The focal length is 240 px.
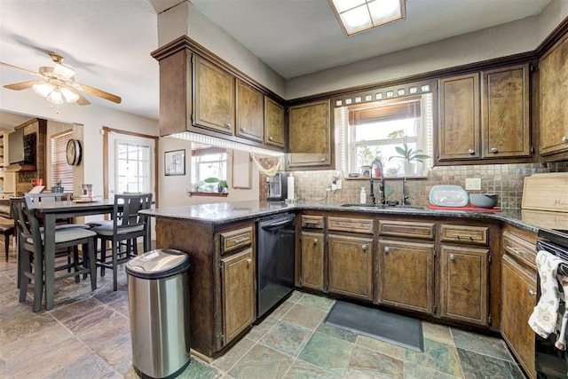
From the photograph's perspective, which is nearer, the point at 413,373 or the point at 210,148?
the point at 413,373

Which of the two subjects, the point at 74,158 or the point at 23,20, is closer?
the point at 23,20

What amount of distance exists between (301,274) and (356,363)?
101 centimetres

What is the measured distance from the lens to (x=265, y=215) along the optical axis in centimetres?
199

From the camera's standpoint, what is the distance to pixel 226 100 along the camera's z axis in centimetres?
225

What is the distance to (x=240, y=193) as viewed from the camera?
3.71m

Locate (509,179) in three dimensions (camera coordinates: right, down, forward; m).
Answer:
(2.11, -0.09, 2.21)

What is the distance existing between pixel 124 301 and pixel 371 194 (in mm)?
2804

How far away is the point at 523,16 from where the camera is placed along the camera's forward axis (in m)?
1.99

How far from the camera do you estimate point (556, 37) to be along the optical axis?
173 centimetres

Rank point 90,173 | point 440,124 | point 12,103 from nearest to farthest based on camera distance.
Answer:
point 440,124 → point 12,103 → point 90,173

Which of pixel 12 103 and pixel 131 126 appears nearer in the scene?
pixel 12 103

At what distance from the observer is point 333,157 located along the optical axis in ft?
9.20

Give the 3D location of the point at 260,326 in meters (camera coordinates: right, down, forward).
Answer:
(-0.19, 1.12, 1.95)

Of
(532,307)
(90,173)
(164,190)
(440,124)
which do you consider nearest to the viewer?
(532,307)

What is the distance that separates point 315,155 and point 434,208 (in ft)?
4.49

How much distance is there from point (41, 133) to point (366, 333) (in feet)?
22.3

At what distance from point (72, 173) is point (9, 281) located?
83.6 inches

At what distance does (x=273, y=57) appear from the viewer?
2635mm

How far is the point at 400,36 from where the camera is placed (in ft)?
7.43

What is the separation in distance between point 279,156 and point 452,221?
2076mm

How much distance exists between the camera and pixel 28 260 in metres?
2.41

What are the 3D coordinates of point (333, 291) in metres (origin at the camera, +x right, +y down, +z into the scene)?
(0.49, 1.01, 2.34)
